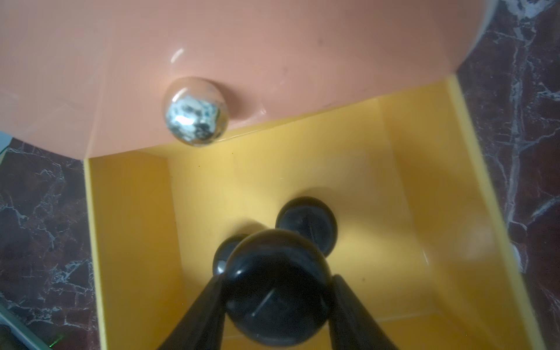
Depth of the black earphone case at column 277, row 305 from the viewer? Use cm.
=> approximately 8.1 cm
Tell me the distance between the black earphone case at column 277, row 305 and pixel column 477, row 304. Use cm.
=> approximately 11.8 cm
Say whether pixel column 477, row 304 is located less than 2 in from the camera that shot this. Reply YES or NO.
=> NO
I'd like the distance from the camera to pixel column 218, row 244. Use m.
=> approximately 0.180 m
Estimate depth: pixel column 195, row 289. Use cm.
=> approximately 17.8 cm
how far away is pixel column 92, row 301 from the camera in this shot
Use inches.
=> approximately 12.3 in
